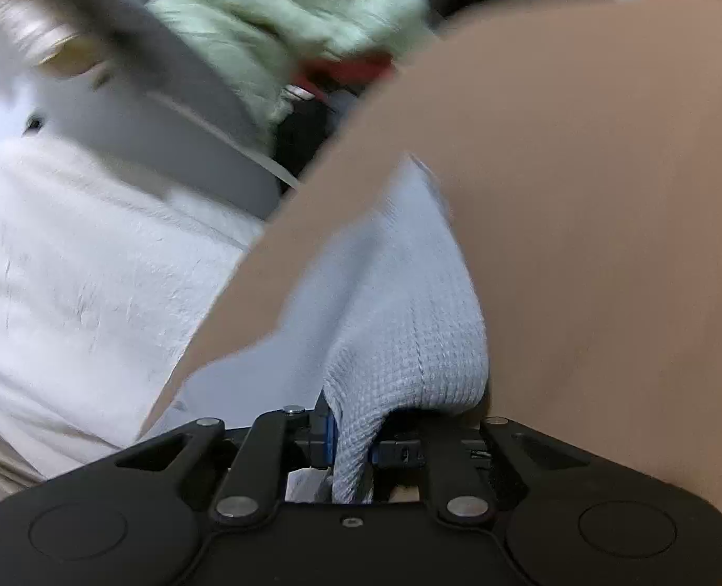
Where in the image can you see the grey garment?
[399, 320]

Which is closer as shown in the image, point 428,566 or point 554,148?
point 428,566

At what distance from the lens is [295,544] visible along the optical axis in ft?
0.15

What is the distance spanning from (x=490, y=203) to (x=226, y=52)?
0.76 meters

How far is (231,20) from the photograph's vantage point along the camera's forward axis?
0.65 metres

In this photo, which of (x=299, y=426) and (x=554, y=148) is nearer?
(x=299, y=426)

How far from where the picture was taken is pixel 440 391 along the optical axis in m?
0.10

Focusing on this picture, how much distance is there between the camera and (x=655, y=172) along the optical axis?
4.32 inches

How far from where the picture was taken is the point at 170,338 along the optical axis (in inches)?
25.85

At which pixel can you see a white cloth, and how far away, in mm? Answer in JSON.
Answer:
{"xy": [84, 283], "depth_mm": 587}

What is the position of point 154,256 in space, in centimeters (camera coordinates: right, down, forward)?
(-38.1, -6.9, 65.4)

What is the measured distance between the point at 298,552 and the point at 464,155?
0.707 feet

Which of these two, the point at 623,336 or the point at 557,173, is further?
the point at 557,173

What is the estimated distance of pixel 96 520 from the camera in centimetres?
4.1

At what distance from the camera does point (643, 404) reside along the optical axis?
84mm

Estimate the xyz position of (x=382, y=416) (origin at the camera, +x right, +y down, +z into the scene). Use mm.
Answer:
(6, 32, 99)

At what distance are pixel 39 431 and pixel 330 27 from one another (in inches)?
41.10

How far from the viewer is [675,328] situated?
0.09 m

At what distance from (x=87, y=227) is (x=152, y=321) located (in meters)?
0.22

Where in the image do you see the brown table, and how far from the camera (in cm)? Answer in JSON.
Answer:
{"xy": [618, 231], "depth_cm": 11.5}
